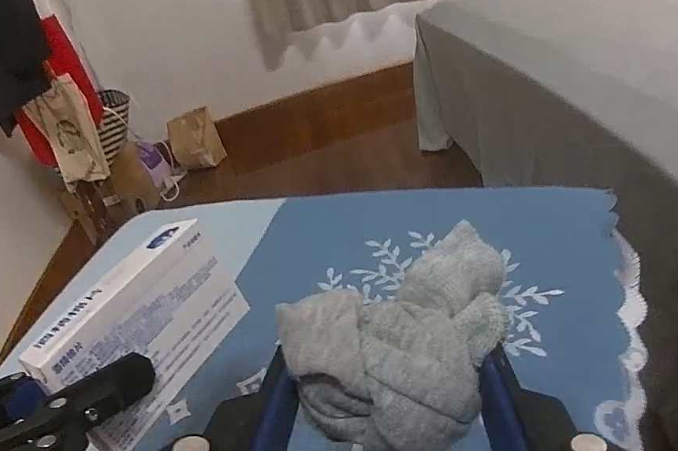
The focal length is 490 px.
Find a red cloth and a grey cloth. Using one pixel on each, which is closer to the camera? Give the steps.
Red cloth: at (61, 62), depth ≈ 115.0 cm
Grey cloth: at (385, 375), depth ≈ 10.1 cm
Compare the depths: 10.1 < 115.0
Closer to the camera: grey cloth
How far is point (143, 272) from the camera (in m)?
0.18
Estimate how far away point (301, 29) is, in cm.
191.0
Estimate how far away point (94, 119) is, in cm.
132.6
